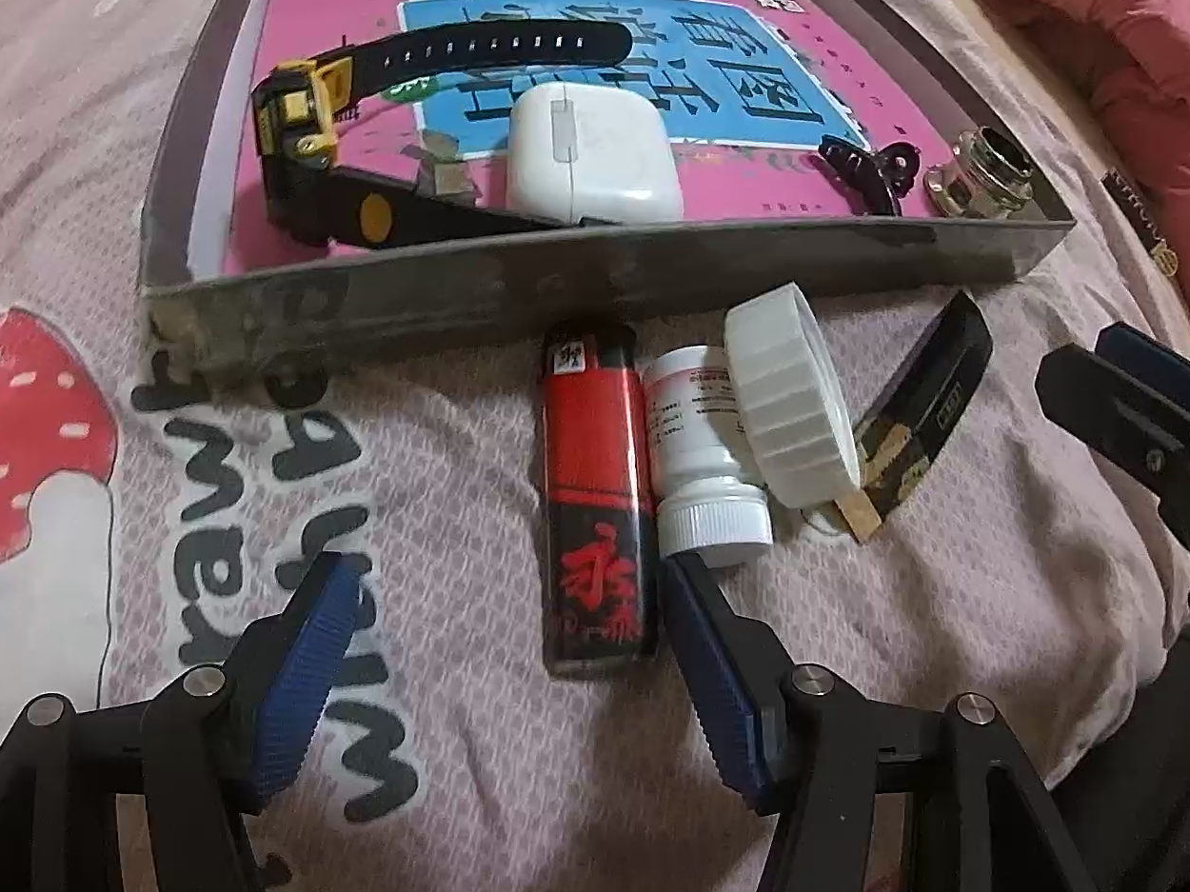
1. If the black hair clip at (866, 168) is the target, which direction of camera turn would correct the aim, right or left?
right
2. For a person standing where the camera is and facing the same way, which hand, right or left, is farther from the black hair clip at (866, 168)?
left
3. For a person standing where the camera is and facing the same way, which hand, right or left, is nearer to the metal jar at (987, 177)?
right
